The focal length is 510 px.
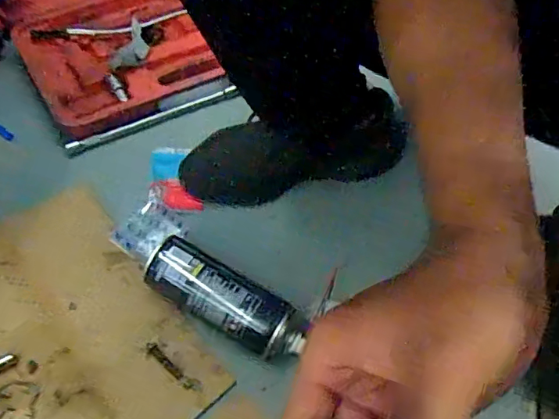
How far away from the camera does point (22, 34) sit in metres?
0.751

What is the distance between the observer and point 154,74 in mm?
758

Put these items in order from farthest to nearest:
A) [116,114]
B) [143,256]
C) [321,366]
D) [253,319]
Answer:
1. [116,114]
2. [143,256]
3. [253,319]
4. [321,366]

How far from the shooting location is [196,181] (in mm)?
631

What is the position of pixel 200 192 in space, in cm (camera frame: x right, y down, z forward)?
(-9.8, -2.1, 62.3)

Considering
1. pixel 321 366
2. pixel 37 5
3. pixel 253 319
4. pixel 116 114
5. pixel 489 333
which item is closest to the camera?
pixel 489 333

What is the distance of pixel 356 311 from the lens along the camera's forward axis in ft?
0.775

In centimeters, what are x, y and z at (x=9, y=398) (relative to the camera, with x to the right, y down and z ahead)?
(-26.2, 18.3, 48.6)

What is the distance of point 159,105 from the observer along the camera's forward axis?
72.3 centimetres

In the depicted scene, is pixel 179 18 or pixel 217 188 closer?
pixel 217 188

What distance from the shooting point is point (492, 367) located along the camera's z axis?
198mm

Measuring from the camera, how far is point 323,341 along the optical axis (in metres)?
0.234

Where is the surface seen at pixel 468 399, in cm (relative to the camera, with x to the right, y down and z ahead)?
(7.2, 7.2, 19.5)

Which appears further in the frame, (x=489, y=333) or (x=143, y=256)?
(x=143, y=256)

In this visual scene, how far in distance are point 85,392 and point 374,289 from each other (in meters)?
0.401

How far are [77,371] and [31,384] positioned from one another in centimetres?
4.4

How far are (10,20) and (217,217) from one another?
48.5cm

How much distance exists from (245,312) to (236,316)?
0.011 meters

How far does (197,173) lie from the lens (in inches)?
25.09

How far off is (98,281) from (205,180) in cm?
17.2

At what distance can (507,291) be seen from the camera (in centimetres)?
20.9

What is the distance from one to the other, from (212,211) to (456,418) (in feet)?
1.462
